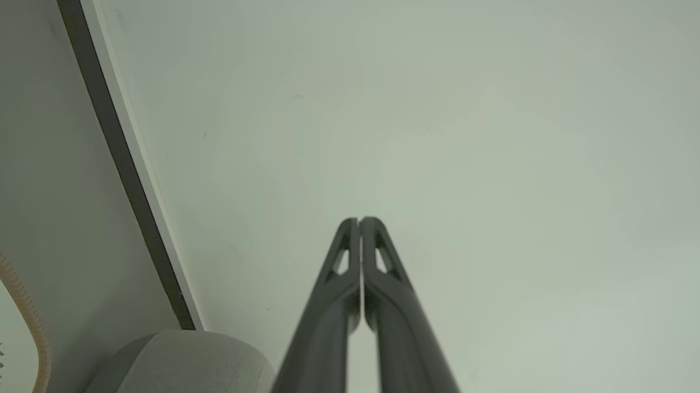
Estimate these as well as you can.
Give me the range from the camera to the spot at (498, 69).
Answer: Roughly 0.583 metres.
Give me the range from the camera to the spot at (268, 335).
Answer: Roughly 0.969 metres.
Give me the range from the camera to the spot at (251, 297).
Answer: Roughly 0.890 metres.
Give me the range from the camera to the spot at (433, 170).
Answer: Roughly 0.685 metres.
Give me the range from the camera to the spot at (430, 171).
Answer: Roughly 0.687 metres.
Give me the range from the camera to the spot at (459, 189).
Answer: Roughly 0.705 metres.
